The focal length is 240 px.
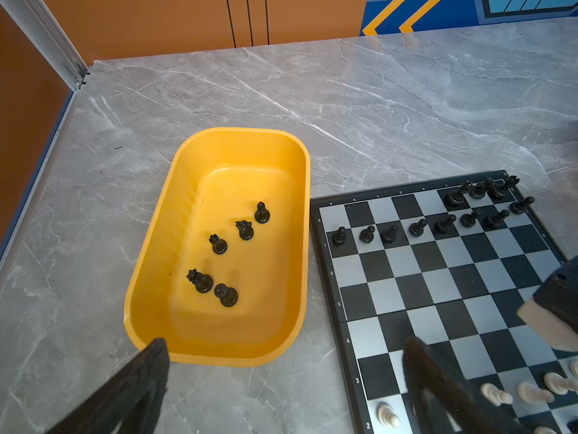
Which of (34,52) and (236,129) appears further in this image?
(34,52)

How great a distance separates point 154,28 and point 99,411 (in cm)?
61.6

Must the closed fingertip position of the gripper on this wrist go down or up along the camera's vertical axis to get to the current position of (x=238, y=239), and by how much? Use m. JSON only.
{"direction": "up", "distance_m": 0.023}

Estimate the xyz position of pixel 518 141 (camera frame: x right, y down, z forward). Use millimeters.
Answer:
(362, -112, 386)

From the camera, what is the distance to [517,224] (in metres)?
0.303

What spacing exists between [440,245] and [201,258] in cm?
28.8

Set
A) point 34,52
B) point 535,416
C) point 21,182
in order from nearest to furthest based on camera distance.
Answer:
point 535,416 → point 21,182 → point 34,52

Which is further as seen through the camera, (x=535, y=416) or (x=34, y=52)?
(x=34, y=52)

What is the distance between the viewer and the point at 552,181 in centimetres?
35.2

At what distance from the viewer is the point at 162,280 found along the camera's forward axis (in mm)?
264

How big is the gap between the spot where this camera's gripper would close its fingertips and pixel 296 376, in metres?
0.184

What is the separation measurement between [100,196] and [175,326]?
8.57 inches

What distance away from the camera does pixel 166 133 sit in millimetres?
397

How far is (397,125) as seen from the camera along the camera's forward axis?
1.322 ft

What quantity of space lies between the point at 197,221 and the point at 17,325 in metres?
0.217

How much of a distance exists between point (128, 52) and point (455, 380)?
69.0 cm

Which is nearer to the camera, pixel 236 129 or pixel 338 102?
pixel 236 129

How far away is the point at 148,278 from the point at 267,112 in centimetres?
30.6

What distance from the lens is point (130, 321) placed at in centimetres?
21.0

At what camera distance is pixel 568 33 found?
0.522 metres

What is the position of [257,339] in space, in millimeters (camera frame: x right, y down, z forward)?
(-34, 120, 257)

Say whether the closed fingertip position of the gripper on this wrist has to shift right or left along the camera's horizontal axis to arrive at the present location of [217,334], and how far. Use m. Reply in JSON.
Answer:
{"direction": "left", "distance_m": 0.075}

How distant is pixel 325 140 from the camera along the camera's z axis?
0.389 meters

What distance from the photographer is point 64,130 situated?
0.403m

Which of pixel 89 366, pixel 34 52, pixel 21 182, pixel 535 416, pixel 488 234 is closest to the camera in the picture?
pixel 535 416

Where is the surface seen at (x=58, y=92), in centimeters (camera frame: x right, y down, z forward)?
(-46.4, -23.4, 47.9)

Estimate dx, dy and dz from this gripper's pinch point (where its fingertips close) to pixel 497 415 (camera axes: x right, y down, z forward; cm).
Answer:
(5.2, -0.4, -3.4)
